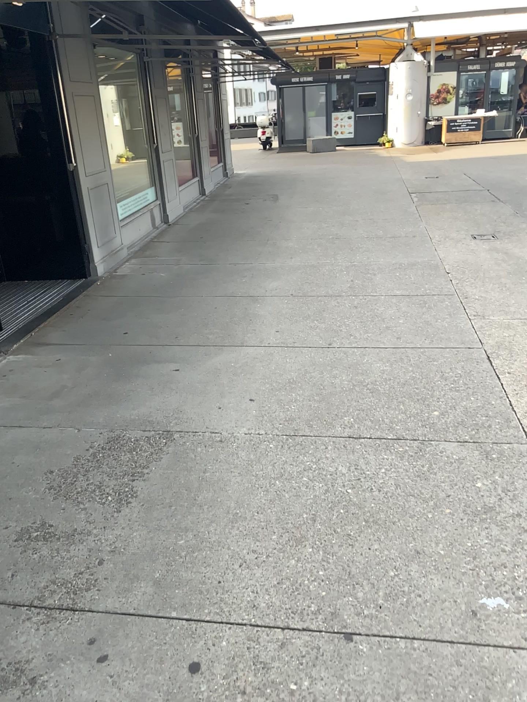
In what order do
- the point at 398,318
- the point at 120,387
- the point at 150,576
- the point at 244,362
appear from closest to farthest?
the point at 150,576 < the point at 120,387 < the point at 244,362 < the point at 398,318

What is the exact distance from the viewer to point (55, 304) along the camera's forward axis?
4.97 meters

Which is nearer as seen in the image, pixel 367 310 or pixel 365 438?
pixel 365 438

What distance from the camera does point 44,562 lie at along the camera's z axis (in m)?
2.09

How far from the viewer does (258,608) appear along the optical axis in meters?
1.84

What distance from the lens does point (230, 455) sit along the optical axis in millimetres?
2686

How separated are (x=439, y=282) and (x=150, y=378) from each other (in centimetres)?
267

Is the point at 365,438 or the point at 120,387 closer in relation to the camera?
the point at 365,438

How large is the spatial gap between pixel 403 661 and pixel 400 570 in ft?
1.15

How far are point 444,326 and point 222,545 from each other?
2.49 m

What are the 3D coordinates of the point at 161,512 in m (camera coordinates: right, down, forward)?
(-0.40, 0.67, 2.31)

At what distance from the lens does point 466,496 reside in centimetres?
229

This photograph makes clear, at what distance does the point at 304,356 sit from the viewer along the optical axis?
3.67 m

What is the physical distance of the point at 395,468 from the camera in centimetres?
249

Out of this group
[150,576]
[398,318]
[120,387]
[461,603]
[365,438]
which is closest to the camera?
[461,603]

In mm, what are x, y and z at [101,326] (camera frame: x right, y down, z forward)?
(-1216, -128, 4418)

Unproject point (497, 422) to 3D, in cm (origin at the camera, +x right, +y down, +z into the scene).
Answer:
(112, 38, 280)

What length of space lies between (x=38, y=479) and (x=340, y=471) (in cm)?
132

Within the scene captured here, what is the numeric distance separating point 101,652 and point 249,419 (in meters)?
1.43

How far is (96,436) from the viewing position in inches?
114

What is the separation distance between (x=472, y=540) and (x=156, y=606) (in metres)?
1.11

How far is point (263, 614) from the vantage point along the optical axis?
1815 mm
